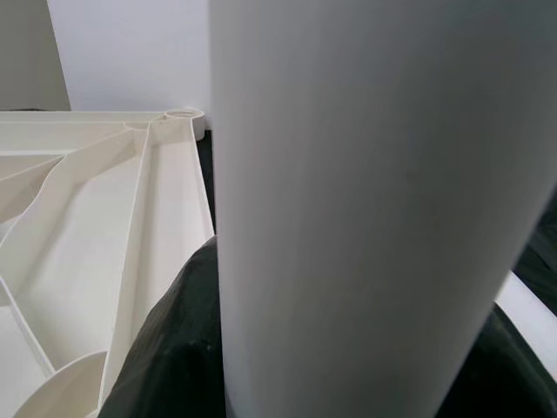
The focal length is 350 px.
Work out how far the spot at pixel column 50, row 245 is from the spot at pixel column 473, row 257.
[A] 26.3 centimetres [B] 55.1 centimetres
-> [A]
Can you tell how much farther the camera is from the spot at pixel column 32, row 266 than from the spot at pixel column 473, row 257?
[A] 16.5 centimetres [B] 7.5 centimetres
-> [A]
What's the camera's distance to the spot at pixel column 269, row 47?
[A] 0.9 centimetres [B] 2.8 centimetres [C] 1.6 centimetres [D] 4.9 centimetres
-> [D]
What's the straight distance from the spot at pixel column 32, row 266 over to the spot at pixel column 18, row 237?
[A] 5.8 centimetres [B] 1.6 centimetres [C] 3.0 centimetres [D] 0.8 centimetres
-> [C]
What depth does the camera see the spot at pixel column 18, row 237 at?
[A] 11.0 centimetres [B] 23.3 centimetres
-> [B]
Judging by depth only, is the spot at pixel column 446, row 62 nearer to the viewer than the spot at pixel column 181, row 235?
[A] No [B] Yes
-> [B]
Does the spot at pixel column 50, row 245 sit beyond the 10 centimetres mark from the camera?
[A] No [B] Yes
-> [B]
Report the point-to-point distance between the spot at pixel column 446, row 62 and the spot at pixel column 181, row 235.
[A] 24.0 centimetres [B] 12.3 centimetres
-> [A]
